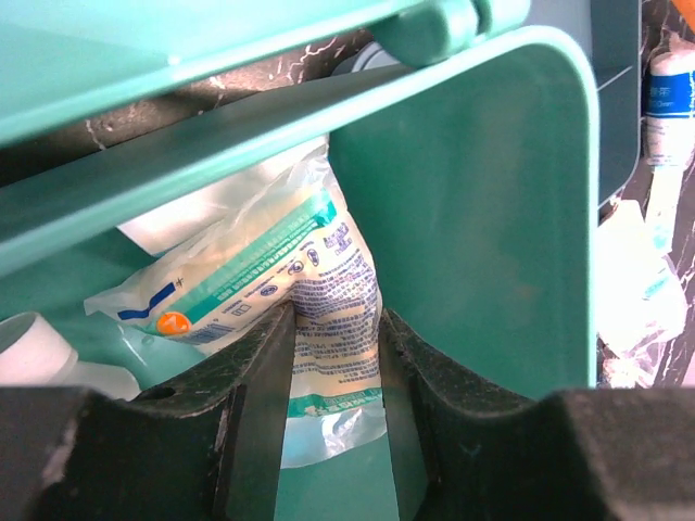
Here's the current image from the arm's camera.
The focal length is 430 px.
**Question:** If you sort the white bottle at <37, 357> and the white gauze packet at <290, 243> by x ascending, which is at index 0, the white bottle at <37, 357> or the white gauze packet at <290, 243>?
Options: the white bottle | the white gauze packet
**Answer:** the white bottle

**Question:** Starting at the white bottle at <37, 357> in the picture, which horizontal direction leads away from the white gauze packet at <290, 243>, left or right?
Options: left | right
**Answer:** left

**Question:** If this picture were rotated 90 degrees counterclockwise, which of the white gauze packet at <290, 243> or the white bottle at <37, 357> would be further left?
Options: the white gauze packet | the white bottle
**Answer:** the white gauze packet

